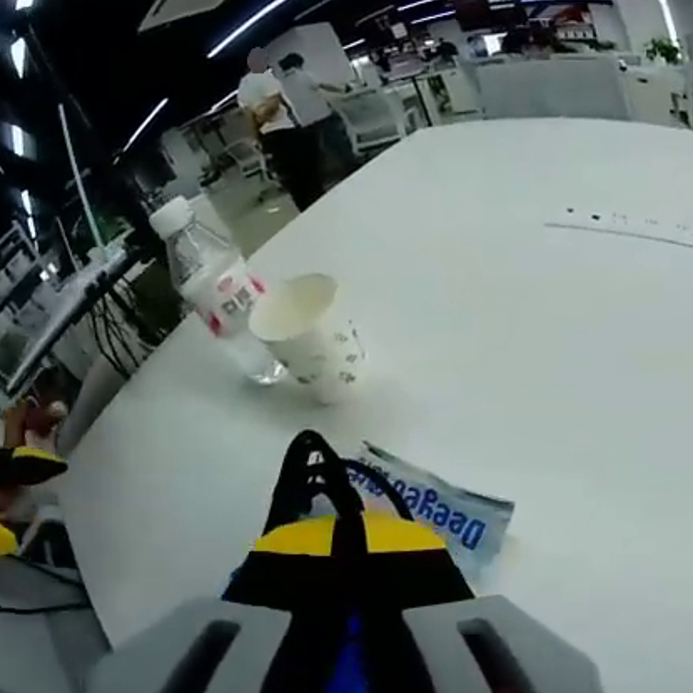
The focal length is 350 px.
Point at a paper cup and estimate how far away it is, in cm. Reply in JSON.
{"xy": [316, 318], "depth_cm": 20.9}
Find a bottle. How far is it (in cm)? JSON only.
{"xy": [212, 276], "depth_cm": 24.3}
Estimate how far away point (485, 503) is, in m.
0.147
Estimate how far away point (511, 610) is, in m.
0.049
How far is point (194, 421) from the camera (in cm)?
32.5
